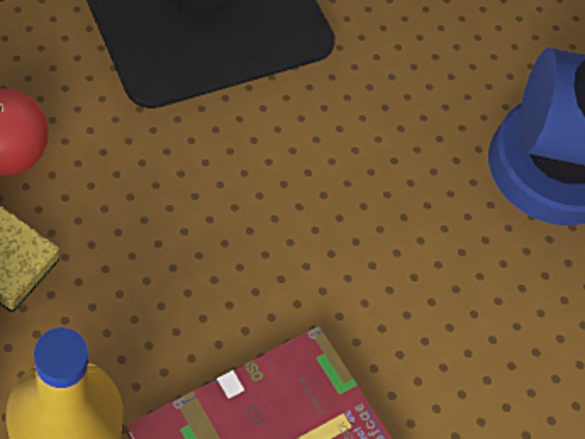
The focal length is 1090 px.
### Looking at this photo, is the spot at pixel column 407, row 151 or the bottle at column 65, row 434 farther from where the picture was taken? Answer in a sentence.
The spot at pixel column 407, row 151 lies farther out.

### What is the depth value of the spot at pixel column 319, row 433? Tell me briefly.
About 0.899 meters.

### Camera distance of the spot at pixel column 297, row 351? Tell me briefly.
Approximately 0.927 meters.

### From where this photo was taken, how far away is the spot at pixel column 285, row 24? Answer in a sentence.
The spot at pixel column 285, row 24 sits about 1.093 meters away.

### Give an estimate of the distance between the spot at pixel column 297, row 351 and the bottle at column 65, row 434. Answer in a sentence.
They're about 0.300 meters apart.

